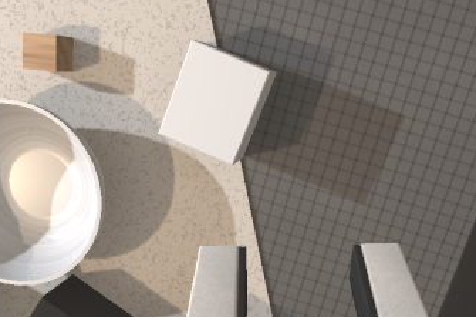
* **the bowl located at (x=13, y=191) lateral position vs fingertips:** Left: 196 mm.
* **end effector lateral offset to the cube located at (x=47, y=51):** Left: 150 mm.
* **gripper advance needed to reach the cube located at (x=47, y=51):** 258 mm.
